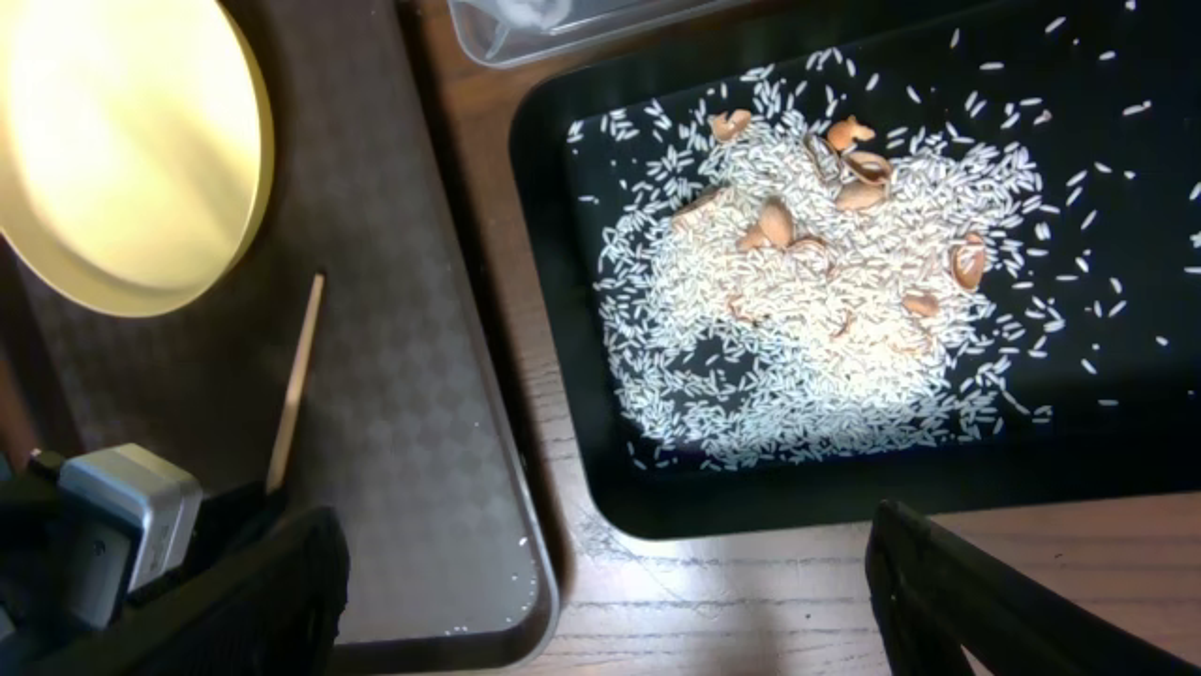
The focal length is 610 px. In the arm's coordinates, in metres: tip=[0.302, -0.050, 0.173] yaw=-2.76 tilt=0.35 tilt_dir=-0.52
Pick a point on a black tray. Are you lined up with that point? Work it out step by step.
Black tray: pixel (1115, 451)
Going straight down, the gripper lands at: (688, 351)
Gap right in the picture ≈ 0.163 m
Gap up in the picture ≈ -0.030 m
Picture right, in the arm's axes = (cos(yaw), sin(yaw)) = (cos(-2.76), sin(-2.76)) = (-0.928, -0.372)
Picture up, in the arm's axes = (-sin(yaw), cos(yaw)) = (0.372, -0.928)
Move = gap right × picture right + gap up × picture up = 0.163 × (-0.928, -0.372) + (-0.030) × (0.372, -0.928) = (-0.162, -0.033) m
New position = tip + move = (0.302, -0.050) + (-0.162, -0.033) = (0.140, -0.083) m
Distance to move = √((-0.162)² + (-0.033)²) = 0.165 m
Lined up (within 0.02 m)? 0.165 ≥ 0.02, so no
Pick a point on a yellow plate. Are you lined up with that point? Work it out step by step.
Yellow plate: pixel (136, 109)
Going straight down, the gripper lands at: (688, 351)
Gap right in the picture ≈ -0.287 m
Gap up in the picture ≈ 0.115 m
Picture right, in the arm's axes = (cos(yaw), sin(yaw)) = (cos(-2.76), sin(-2.76)) = (-0.928, -0.372)
Picture up, in the arm's axes = (-sin(yaw), cos(yaw)) = (0.372, -0.928)
Move = gap right × picture right + gap up × picture up = -0.287 × (-0.928, -0.372) + 0.115 × (0.372, -0.928) = (0.309, 0.000) m
New position = tip + move = (0.302, -0.050) + (0.309, 0.000) = (0.611, -0.050) m
Distance to move = √(0.309² + 0.000²) = 0.309 m
Lined up (within 0.02 m)? 0.309 ≥ 0.02, so no
